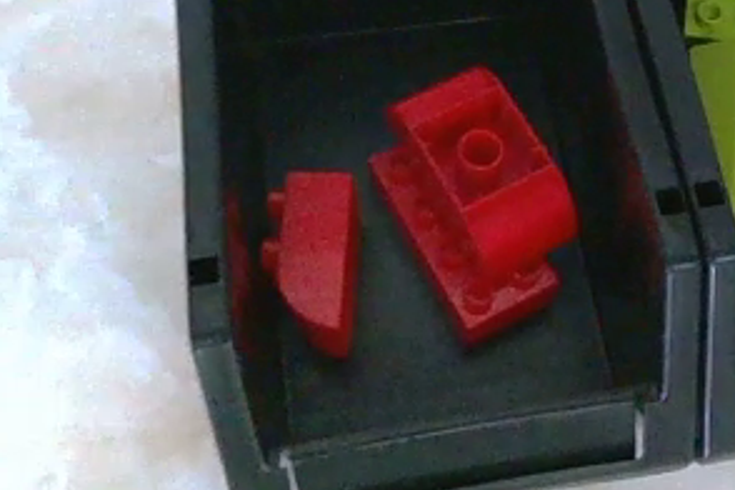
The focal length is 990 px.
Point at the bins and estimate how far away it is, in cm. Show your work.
Location: (481, 453)
Edge pixels: (188, 207), (673, 167)
Size in the image = √((673 − 188)² + (207 − 167)²) = 487 px
Actual size ≈ 11.9 cm
Depth = focal length × actual size / size in the image = 990 × 11.9 / 487 = 24.2 cm
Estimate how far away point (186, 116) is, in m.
0.244
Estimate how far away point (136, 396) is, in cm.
29.0
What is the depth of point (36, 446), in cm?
28.2
